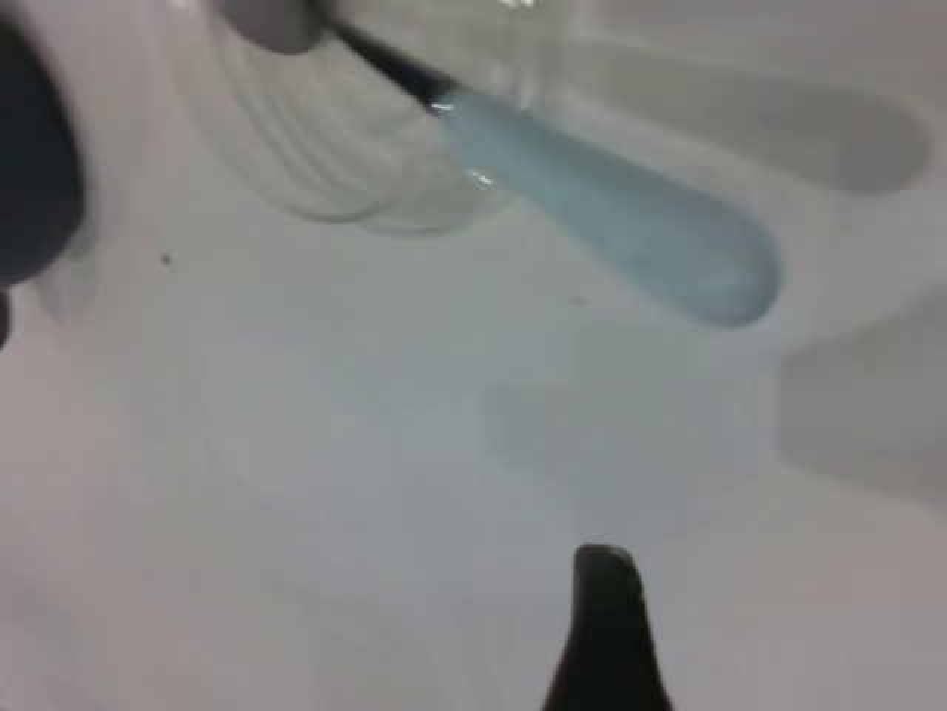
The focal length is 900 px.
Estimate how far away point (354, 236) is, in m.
0.215
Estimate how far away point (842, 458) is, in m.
0.159
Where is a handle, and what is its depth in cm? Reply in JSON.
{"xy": [688, 248], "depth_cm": 15.9}
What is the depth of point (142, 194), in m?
0.267
